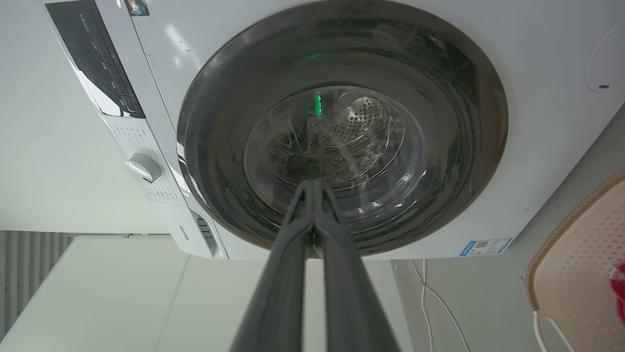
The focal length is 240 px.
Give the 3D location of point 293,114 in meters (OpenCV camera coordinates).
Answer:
(-0.026, -0.084, 0.351)

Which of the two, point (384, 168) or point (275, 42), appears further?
point (384, 168)

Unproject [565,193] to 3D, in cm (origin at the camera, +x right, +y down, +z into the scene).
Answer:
(51.1, 4.3, 46.1)

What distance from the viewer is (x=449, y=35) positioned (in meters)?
0.260

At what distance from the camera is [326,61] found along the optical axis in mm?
272

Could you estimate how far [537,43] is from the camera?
29.4cm

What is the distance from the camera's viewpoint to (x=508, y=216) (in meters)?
0.507

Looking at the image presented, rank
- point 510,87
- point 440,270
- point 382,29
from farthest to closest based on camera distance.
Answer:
point 440,270, point 510,87, point 382,29

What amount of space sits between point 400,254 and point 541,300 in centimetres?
25.9

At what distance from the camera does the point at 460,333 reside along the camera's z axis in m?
0.830

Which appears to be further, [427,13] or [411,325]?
[411,325]

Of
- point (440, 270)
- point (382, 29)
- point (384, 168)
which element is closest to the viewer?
point (382, 29)

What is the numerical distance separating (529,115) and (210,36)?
18.28 inches

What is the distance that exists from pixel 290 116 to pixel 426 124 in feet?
0.630

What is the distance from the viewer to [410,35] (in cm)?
24.9

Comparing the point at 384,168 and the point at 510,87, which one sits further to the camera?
the point at 384,168

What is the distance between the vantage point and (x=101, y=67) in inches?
12.32

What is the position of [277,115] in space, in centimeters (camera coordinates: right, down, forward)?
(-4.7, -8.0, 33.7)

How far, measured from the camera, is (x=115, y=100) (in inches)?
13.24

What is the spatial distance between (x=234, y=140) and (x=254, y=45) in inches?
5.45

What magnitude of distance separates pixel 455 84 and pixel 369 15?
13.0cm

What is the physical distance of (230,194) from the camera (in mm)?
414

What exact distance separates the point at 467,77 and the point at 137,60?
405 millimetres
